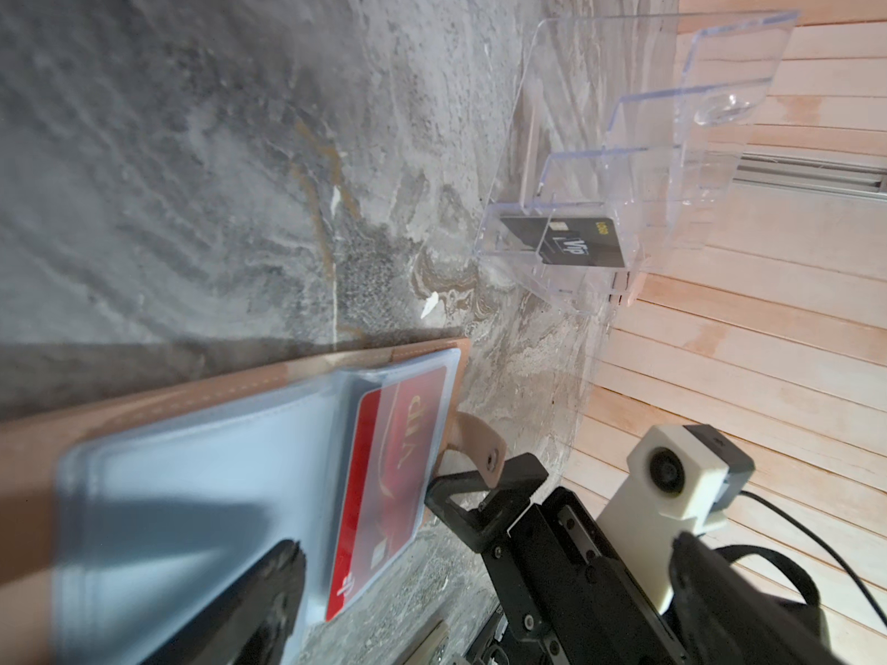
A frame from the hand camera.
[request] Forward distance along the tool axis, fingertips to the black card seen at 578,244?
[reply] Around 13.9 centimetres forward.
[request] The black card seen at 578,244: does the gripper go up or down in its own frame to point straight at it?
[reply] You'd move up.
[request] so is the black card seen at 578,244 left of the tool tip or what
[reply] No
